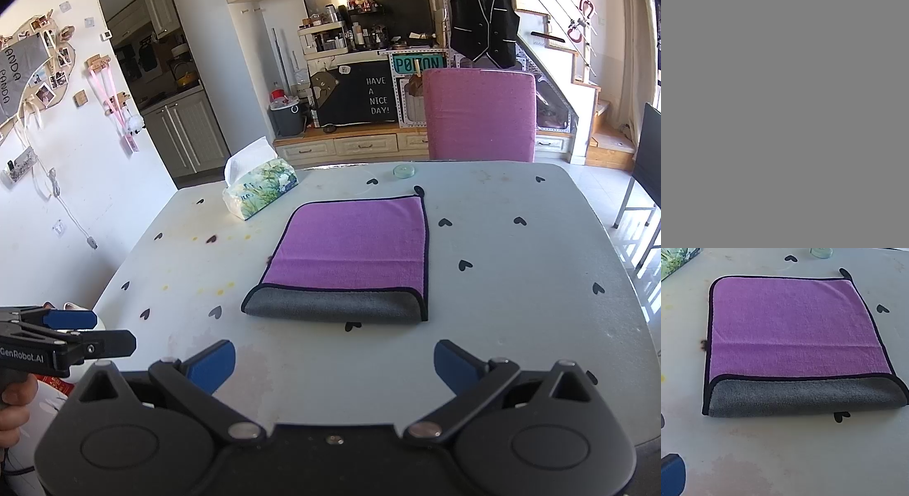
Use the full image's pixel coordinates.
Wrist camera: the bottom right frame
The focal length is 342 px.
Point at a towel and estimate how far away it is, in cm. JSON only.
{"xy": [797, 344], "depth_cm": 53.1}
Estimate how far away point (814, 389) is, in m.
0.468
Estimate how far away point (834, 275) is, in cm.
68.4
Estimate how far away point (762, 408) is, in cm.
43.6
